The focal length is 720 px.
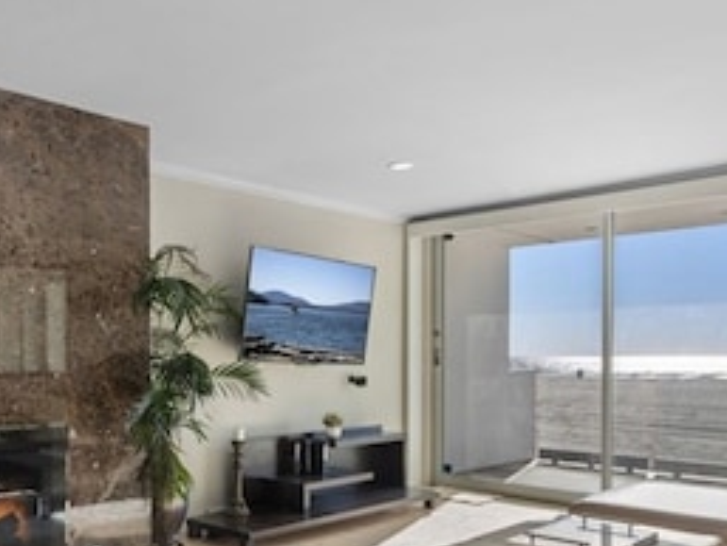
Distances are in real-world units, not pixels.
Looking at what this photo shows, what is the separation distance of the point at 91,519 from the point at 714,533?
2.90 m

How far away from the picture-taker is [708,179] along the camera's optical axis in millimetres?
5209

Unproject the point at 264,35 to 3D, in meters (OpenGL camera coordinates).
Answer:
(-0.41, 0.89, -2.82)

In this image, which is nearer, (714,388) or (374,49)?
(374,49)

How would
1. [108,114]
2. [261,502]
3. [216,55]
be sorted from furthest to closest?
[261,502], [108,114], [216,55]

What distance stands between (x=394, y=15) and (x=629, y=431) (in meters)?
4.14

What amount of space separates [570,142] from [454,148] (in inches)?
25.2

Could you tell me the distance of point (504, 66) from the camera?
3.26m

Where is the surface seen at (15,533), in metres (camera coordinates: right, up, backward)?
(-1.63, -1.21, -3.06)

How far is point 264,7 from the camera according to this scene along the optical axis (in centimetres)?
259

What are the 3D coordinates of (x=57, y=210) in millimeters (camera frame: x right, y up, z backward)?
(-1538, 302, -3430)

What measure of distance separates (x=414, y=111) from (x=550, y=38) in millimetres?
924

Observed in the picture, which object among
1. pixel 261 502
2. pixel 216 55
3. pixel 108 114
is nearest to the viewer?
pixel 216 55

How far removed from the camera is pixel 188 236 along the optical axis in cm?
462

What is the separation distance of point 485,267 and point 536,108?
2.78 metres

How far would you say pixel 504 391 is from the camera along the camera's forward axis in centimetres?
635

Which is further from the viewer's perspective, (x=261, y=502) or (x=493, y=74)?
(x=261, y=502)

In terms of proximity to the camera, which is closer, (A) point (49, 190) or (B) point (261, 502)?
(A) point (49, 190)

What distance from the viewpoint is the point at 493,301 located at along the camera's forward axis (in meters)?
6.44

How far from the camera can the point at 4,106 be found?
3243mm

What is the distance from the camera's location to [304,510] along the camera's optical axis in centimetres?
457

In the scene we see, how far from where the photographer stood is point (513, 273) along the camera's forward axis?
251 inches

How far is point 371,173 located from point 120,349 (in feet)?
7.10
